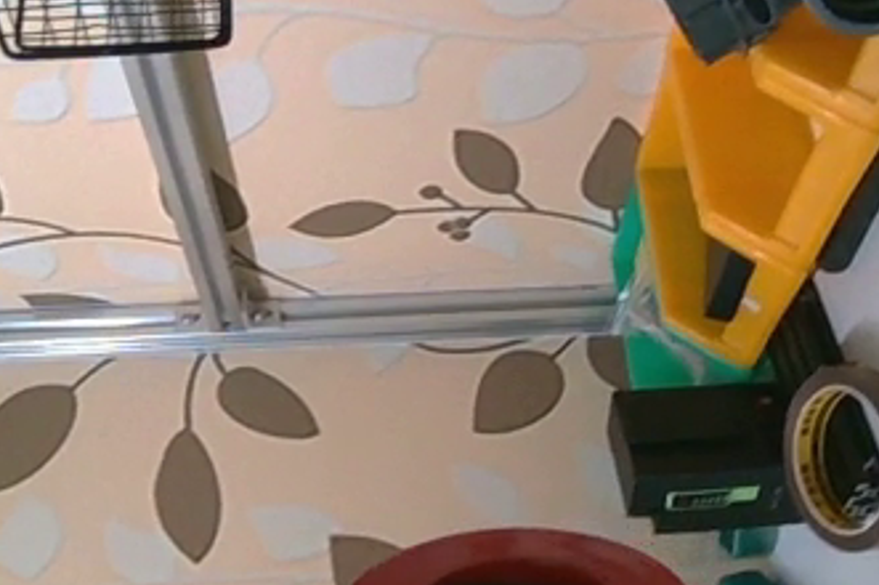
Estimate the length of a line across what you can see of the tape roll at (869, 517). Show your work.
Physical size ≈ 9.5 cm
Opposite edges: (860, 368), (860, 551)
Size in the image = 551 - 368 = 183 px
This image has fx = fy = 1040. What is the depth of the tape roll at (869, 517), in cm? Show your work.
Depth = focal length * physical size / size in the image = 1040 * 9.5 / 183 = 54.0 cm
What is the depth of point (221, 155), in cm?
71.9
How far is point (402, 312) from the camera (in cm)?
89.0
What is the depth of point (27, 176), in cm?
71.7
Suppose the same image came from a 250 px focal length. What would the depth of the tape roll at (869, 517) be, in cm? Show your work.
Depth = focal length * physical size / size in the image = 250 * 9.5 / 183 = 13.0 cm
